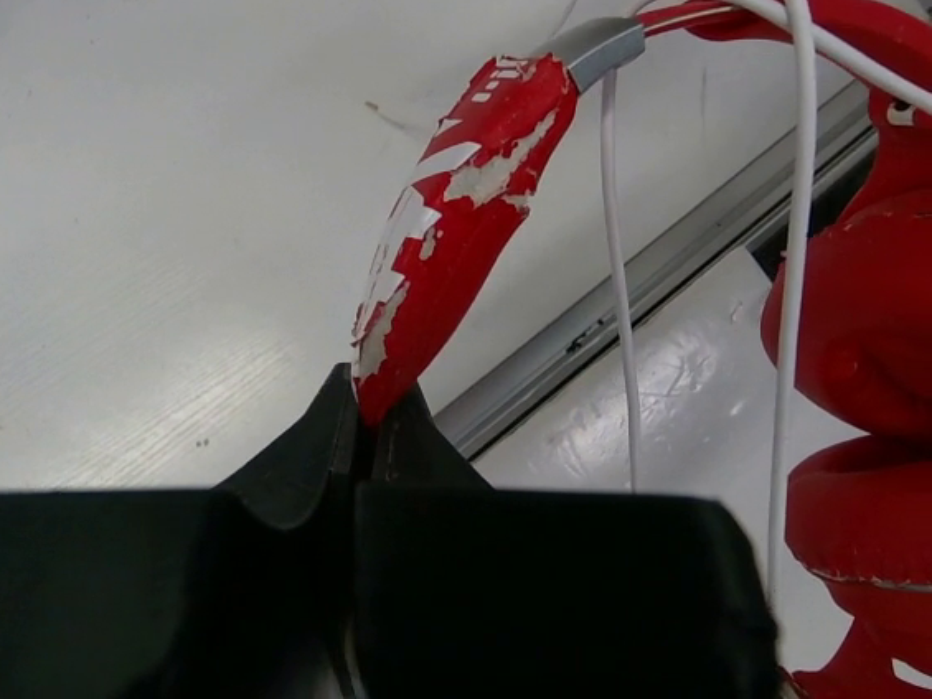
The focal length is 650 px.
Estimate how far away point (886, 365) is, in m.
0.14
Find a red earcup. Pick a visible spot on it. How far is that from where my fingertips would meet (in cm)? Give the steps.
Where the fingertips would meet: at (377, 381), depth ≈ 14.9 cm
Red earcup: at (863, 365), depth ≈ 14.8 cm
Ahead = object depth - fingertip depth = 14.8 - 14.9 = -0.1 cm
Right of the fingertips ≈ 11.2 cm
Down from the fingertips ≈ -0.4 cm
Distance = √(ahead² + right² + down²) = √((-0.1)² + 11.2² + (-0.4)²) = 11.2 cm
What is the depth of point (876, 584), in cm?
14.2
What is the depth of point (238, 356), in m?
0.45
